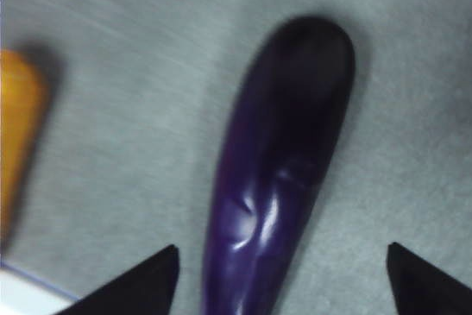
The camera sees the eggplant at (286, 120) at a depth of 6.5 inches.
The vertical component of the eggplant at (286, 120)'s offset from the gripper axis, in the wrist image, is 1.2 inches up.
